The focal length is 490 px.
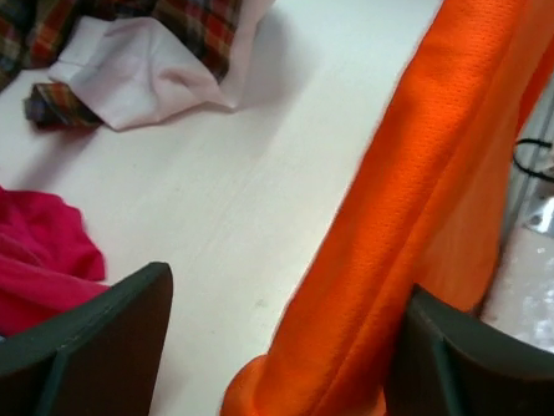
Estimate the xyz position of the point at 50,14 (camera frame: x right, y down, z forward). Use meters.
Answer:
(-0.295, -0.252, 0.640)

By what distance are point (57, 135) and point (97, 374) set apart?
587mm

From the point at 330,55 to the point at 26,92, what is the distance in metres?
0.406

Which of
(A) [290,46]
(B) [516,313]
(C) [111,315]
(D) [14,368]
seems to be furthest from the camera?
(A) [290,46]

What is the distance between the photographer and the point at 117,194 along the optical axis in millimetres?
566

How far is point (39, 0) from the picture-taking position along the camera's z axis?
650 millimetres

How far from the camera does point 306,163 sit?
563mm

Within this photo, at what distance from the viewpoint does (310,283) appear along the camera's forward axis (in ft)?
0.367

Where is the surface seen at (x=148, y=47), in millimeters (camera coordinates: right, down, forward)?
(-156, -194, 598)

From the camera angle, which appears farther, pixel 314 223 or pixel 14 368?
pixel 314 223

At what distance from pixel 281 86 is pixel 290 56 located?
5.1 centimetres

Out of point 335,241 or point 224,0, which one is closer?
point 335,241

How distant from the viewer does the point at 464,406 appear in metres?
0.069

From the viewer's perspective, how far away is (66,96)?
590mm

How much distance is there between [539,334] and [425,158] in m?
0.424

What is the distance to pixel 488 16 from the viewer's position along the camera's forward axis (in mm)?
118

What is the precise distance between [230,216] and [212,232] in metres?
0.027

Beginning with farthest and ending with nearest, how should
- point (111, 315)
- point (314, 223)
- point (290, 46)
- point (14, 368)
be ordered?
point (290, 46) → point (314, 223) → point (111, 315) → point (14, 368)

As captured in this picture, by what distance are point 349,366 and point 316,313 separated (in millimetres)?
13

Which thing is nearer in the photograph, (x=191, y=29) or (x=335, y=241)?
(x=335, y=241)

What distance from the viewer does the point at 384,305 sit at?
10.4 cm

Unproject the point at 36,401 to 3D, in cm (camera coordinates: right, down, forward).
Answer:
(-3.6, 2.9, 7.3)

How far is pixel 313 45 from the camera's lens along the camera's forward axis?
64.5 centimetres
